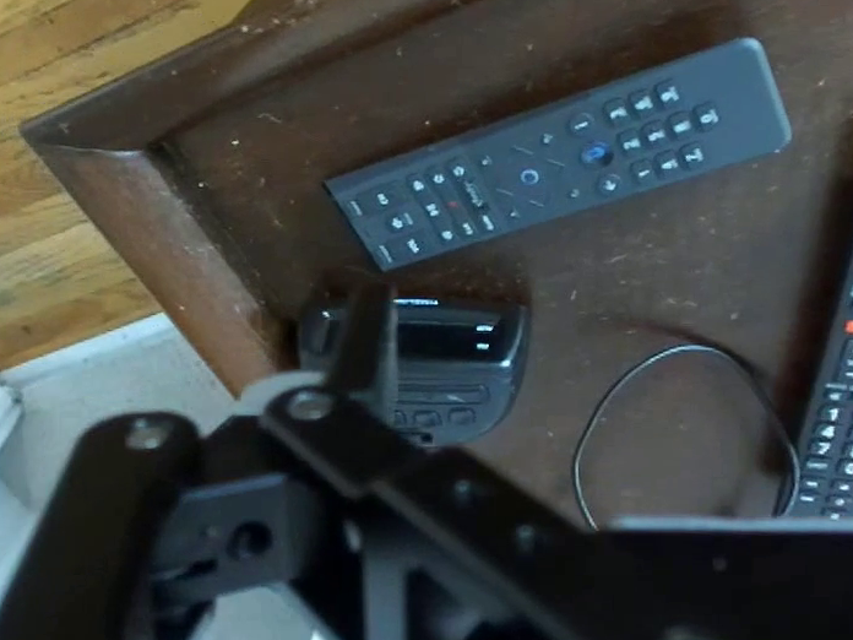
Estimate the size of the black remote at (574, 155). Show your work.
Actual span ~ 17.0 cm
Endpoints: (354, 227), (776, 89)
Span in pixels = sqrt((776 - 354)**2 + (227 - 89)**2) = 444 px
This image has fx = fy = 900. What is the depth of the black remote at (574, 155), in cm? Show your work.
Distance from the camera = focal length * actual span / span in pixels = 900 * 17.0 / 444 = 34.5 cm
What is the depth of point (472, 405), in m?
0.385
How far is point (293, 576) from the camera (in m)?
0.115
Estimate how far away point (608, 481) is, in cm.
46.6
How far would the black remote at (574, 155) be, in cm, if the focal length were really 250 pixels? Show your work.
Distance from the camera = focal length * actual span / span in pixels = 250 * 17.0 / 444 = 9.6 cm
